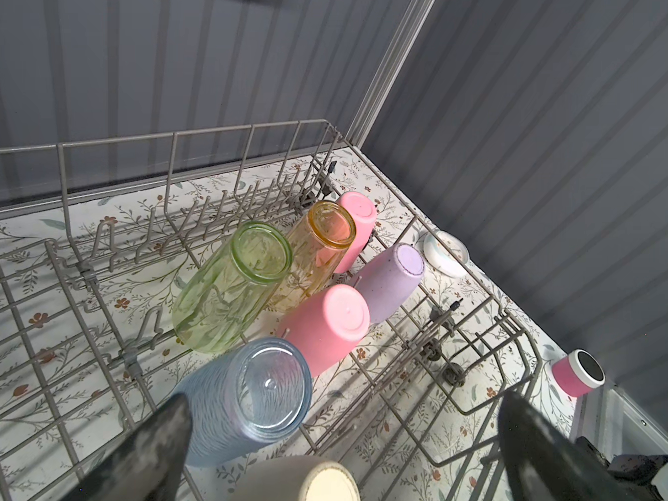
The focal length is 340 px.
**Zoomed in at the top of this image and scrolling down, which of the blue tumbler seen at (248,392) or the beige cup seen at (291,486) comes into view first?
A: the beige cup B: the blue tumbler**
B

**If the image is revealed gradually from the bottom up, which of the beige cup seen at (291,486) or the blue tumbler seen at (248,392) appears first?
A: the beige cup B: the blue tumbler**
A

